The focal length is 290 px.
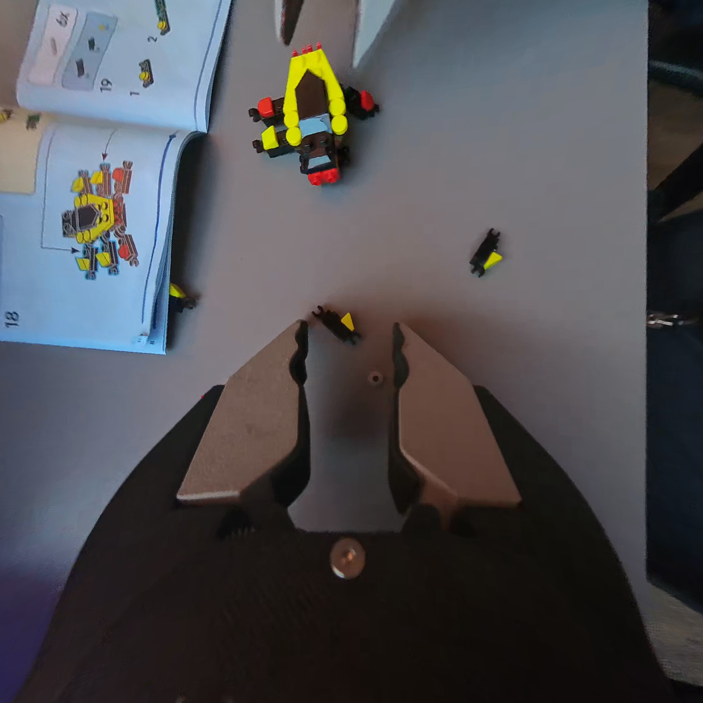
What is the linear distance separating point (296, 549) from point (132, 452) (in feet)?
0.45

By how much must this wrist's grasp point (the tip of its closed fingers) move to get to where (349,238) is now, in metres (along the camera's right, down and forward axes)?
(-0.001, -0.048, 0.013)

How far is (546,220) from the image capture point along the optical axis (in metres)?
0.17

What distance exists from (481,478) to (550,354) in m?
0.13

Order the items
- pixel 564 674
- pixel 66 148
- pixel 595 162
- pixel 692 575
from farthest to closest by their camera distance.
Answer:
pixel 692 575, pixel 595 162, pixel 66 148, pixel 564 674

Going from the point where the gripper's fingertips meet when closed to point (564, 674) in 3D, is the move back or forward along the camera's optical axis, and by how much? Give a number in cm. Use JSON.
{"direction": "back", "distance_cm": 11.4}

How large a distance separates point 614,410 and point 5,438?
0.31 meters

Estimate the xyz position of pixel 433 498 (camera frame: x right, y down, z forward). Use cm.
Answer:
(1.8, 3.2, 6.5)

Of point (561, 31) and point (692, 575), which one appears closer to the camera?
point (561, 31)

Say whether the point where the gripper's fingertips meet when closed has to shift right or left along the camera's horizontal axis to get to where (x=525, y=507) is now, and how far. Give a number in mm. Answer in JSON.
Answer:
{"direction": "right", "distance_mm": 36}

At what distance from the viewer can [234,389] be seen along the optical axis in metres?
0.09

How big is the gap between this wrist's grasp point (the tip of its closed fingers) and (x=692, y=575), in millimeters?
324

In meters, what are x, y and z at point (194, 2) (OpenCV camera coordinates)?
(-0.094, -0.210, 0.177)

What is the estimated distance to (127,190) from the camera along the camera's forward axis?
0.466ft

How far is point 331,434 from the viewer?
150 mm

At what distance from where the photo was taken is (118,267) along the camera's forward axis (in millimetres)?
143

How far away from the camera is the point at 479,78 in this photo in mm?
182

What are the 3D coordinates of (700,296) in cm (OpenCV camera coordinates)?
(22.7, -3.6, 19.2)

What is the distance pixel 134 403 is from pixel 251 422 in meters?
0.10

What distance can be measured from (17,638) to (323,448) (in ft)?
0.51

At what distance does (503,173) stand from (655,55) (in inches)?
9.62

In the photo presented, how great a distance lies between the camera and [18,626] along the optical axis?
0.430ft

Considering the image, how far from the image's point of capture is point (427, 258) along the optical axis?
6.52 inches

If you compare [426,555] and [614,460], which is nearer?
[426,555]

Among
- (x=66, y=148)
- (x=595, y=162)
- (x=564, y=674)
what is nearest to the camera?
(x=564, y=674)

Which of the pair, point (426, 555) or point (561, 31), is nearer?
point (426, 555)

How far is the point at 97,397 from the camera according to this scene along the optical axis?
0.15 meters
